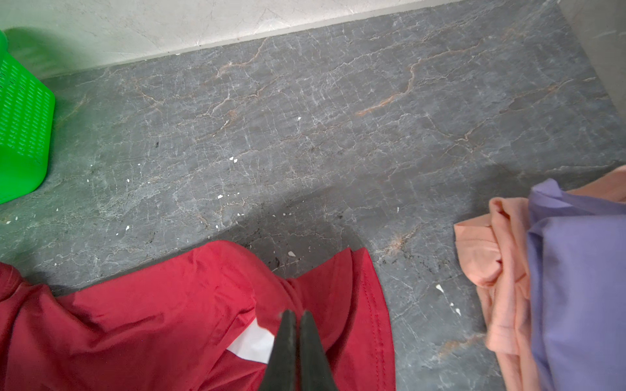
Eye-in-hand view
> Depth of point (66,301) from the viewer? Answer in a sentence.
I'd say 27.4 cm.
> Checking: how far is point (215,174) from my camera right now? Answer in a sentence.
It's about 30.8 cm away.
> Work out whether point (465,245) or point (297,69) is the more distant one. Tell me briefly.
Farther: point (297,69)
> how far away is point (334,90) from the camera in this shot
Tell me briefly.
Somewhere near 31.8 cm.
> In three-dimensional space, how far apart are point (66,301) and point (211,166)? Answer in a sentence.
It comes to 23.6 cm.
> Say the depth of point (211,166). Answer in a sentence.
It's roughly 31.3 cm from the lens.
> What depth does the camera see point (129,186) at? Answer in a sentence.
It's roughly 32.4 cm from the lens.
